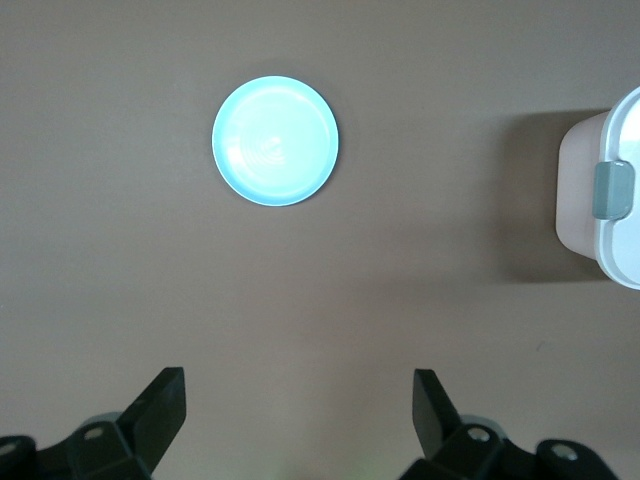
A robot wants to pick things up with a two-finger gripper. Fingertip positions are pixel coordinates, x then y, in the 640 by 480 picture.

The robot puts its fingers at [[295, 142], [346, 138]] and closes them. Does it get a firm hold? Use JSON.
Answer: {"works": true}

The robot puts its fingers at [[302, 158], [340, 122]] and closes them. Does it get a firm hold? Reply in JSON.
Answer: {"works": false, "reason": "slips"}

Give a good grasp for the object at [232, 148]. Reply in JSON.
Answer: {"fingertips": [[289, 125], [317, 85]]}

